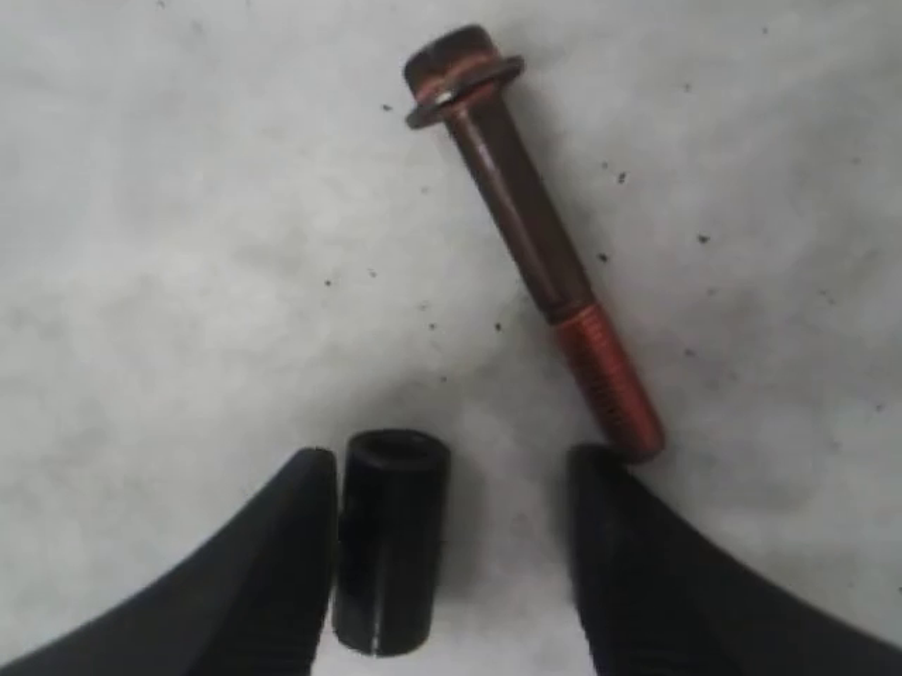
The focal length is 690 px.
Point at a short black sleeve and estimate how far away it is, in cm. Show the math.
Position in the image: (391, 556)
Opposite edges: (339, 537), (440, 548)
Apparent size = √((440 - 339)² + (548 - 537)²) = 102 px
Actual size ≈ 1.7 cm
Distance = focal length × actual size / apparent size = 690 × 1.7 / 102 = 11.5 cm
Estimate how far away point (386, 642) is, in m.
0.115
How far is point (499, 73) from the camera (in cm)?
9.9
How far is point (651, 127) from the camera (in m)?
0.114
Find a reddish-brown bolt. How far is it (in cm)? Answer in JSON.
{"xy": [529, 240], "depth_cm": 10.6}
